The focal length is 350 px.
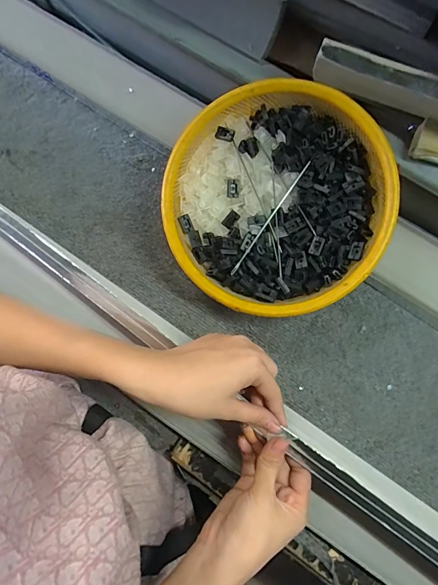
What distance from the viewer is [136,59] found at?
0.486 meters

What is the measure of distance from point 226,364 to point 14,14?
61.6 centimetres

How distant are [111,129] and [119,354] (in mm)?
345

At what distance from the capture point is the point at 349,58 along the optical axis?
0.348m

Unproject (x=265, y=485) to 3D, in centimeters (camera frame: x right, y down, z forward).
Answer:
(3.9, 16.4, 30.1)

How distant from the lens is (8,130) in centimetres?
49.0

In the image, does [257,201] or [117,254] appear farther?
[117,254]

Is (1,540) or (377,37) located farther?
(377,37)

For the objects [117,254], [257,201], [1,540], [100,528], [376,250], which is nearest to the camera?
[1,540]

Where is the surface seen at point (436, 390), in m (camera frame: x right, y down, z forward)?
(0.252, 0.114, 0.409)

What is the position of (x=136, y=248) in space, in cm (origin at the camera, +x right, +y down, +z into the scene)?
(-10.5, -5.7, 45.2)

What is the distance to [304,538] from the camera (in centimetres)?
38.1

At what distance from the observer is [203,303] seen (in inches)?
17.18

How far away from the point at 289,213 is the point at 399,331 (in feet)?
0.644

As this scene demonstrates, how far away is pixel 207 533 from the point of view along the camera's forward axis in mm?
301

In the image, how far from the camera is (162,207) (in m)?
0.371

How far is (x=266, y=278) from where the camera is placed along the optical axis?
39.3 cm

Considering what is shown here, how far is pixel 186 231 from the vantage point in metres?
0.403

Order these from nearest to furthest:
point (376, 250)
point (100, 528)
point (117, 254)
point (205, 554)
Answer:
point (100, 528)
point (205, 554)
point (376, 250)
point (117, 254)

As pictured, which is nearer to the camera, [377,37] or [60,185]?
[377,37]

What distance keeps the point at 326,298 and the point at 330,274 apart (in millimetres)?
35

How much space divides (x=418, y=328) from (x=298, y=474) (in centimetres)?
22.8

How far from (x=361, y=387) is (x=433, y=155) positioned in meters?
0.265
